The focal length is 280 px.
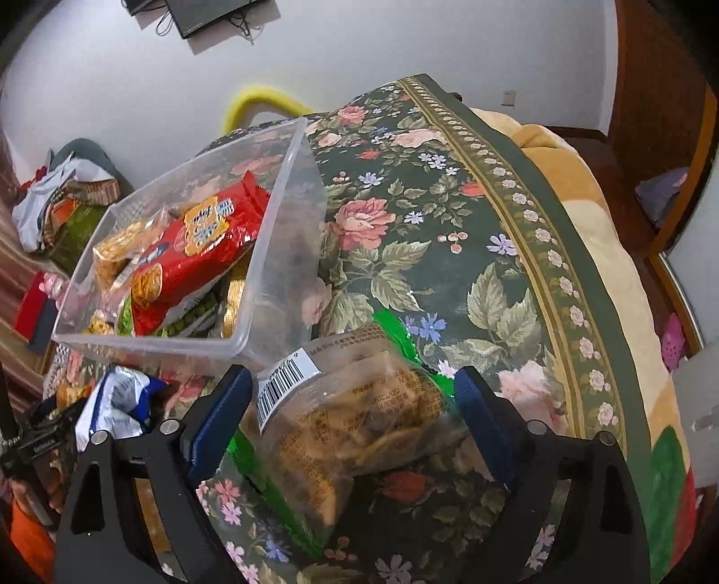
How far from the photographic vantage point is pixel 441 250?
0.16m

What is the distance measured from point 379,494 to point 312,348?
0.07 meters

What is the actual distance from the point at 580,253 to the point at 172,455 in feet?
0.73

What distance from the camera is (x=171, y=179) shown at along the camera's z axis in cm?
19.1

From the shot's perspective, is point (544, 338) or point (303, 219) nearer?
point (544, 338)

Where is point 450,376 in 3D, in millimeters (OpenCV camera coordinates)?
(47, 37, 122)

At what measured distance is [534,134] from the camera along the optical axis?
0.19m

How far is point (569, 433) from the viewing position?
0.281 ft

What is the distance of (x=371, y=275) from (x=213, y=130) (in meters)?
1.39

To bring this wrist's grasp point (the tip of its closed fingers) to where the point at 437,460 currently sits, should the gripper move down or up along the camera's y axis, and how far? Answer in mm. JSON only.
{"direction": "down", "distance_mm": 34}

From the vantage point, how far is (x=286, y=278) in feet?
0.41

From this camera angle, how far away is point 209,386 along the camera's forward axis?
157 mm

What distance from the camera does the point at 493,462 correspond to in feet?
0.21

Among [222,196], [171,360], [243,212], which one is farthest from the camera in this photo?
[222,196]

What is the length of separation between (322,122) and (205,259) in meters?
0.34

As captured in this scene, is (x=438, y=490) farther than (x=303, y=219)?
No

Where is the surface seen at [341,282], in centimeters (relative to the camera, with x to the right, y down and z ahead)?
(-0.6, -1.0, 17.1)

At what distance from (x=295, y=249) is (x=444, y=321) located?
8.6 cm

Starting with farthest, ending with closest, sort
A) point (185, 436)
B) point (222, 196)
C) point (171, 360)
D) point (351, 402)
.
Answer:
point (222, 196) → point (171, 360) → point (351, 402) → point (185, 436)

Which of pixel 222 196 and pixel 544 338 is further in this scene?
pixel 222 196

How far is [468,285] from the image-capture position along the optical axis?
5.55 inches

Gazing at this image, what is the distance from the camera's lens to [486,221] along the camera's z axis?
0.16m

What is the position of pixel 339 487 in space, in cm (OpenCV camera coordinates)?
(-0.4, 6.3, 7.7)

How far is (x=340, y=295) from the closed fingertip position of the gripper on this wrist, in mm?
54

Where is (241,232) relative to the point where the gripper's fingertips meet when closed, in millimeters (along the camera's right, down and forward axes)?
(-56, -70, 2)

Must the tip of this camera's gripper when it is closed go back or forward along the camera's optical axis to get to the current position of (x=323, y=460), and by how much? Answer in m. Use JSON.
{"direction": "back", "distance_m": 0.050}

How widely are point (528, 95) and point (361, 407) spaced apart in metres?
1.77
